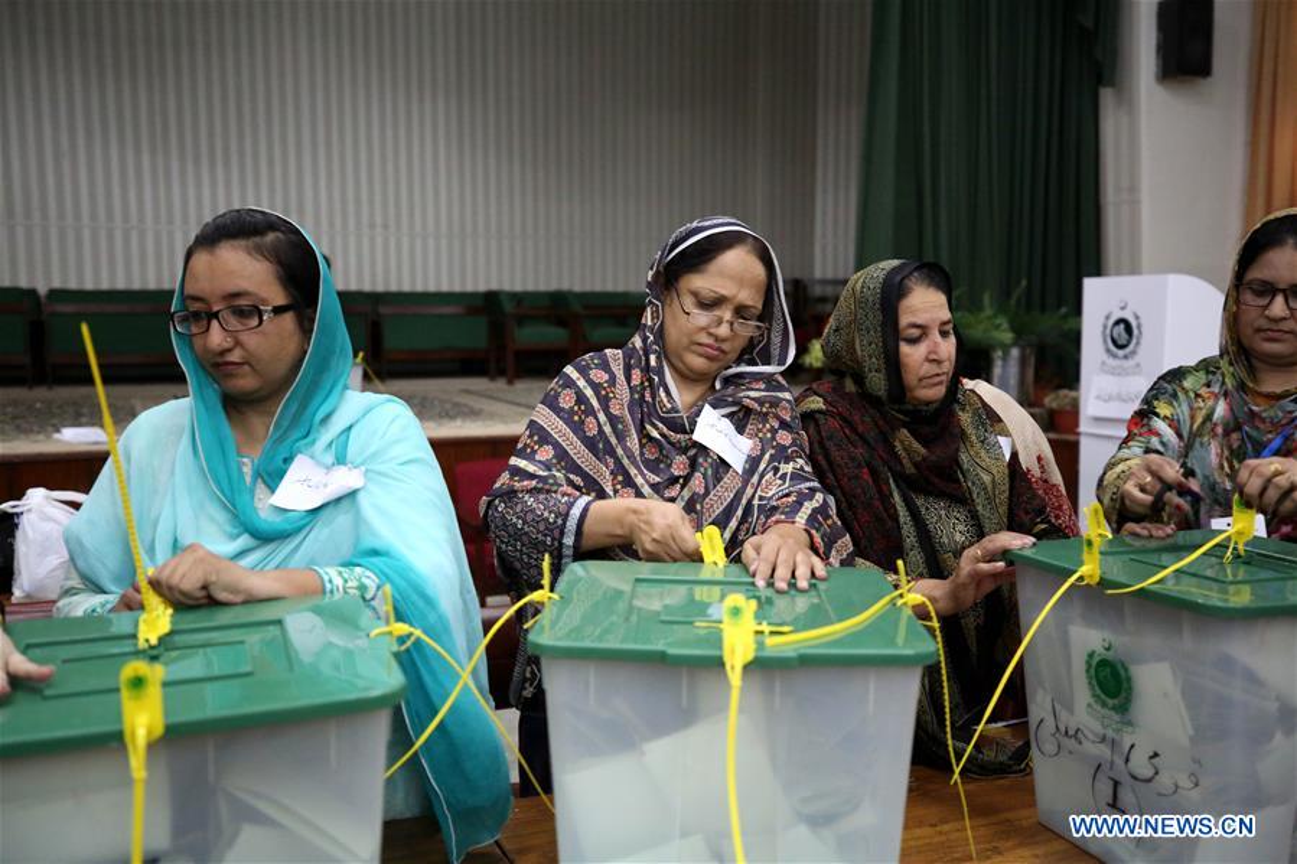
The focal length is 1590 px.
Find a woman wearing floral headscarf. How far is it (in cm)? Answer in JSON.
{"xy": [673, 443], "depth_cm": 192.7}
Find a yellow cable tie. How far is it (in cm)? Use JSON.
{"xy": [147, 596], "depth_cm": 132.7}
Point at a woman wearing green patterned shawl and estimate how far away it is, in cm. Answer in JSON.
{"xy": [932, 486], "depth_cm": 207.3}
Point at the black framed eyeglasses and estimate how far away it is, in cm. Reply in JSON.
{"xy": [227, 318], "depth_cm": 167.7}
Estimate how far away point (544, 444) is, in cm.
189.9
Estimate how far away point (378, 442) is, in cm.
173.2
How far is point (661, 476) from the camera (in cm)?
191.6
